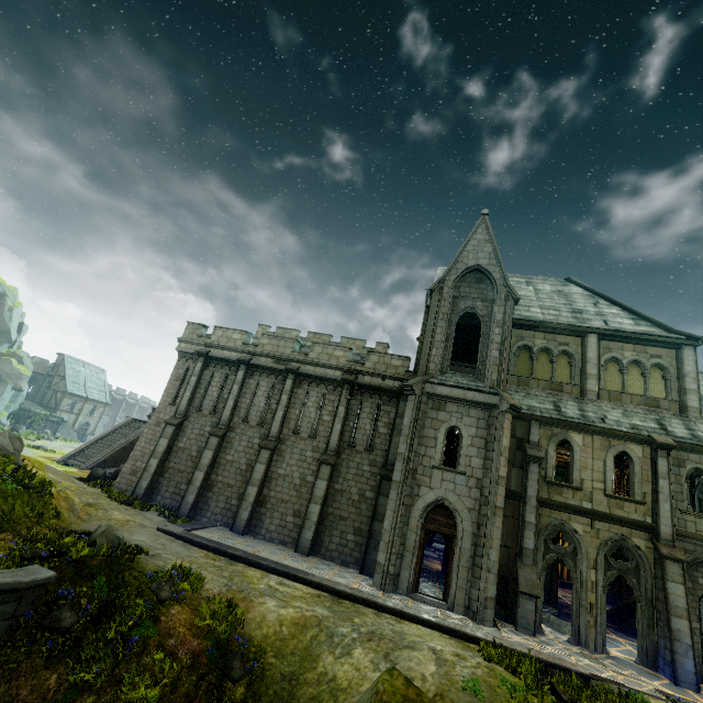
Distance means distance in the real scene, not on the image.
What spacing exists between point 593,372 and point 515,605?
1134 cm

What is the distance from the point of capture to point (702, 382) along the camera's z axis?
162 ft

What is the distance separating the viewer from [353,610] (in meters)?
11.6

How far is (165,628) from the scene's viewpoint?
8906mm

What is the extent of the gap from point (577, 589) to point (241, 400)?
18.2 metres

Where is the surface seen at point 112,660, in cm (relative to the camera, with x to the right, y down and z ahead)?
(-530, 686, 779)

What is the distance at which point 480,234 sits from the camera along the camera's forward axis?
63.9 feet

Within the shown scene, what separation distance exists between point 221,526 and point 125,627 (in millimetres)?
9293

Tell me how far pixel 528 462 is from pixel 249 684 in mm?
12887

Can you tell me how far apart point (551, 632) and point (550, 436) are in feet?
25.4

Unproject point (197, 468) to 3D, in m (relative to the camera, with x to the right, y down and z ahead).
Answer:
(-8.36, 6.34, 19.05)

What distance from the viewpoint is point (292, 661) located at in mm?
9031

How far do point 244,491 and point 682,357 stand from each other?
22899mm

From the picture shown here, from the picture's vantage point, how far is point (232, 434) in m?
20.2

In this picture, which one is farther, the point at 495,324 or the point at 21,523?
the point at 495,324

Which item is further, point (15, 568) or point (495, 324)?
point (495, 324)

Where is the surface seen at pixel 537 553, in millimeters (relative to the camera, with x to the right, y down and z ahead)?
(7656, 8288, 14453)

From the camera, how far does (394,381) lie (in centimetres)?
1939

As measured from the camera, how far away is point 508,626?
1340cm

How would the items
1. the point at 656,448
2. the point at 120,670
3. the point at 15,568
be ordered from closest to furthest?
1. the point at 120,670
2. the point at 15,568
3. the point at 656,448

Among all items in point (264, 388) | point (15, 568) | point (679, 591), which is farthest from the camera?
point (264, 388)

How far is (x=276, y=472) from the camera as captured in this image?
61.7 feet

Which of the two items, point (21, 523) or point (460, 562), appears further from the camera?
point (460, 562)
